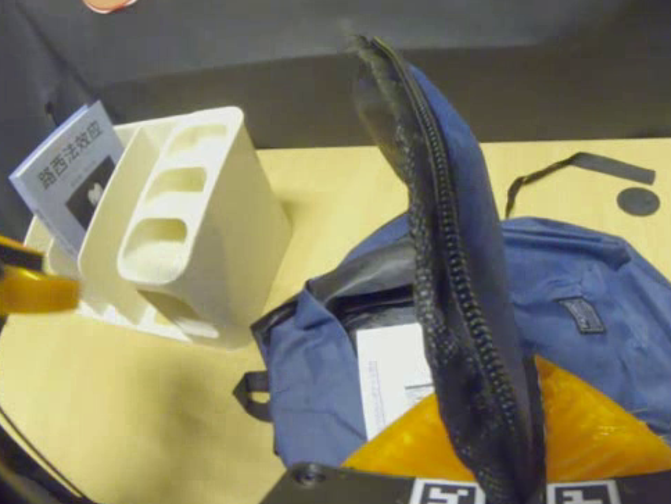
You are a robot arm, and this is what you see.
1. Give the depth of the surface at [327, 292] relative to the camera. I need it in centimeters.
approx. 49.0 centimeters
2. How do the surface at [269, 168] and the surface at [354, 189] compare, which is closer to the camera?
the surface at [354, 189]
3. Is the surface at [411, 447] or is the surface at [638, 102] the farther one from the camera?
the surface at [638, 102]
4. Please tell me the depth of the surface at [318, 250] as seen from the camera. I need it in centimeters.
approx. 62.2 centimeters
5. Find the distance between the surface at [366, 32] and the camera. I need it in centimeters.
approx. 57.5 centimeters
